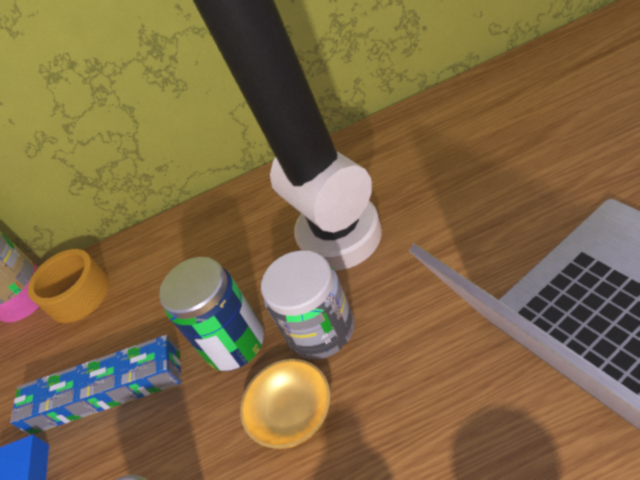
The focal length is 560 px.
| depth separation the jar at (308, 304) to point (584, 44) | 311 millimetres |
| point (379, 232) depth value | 706 millimetres |
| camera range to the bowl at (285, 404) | 595 millimetres |
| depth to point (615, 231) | 616 millimetres |
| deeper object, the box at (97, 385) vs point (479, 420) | the box at (97, 385) |
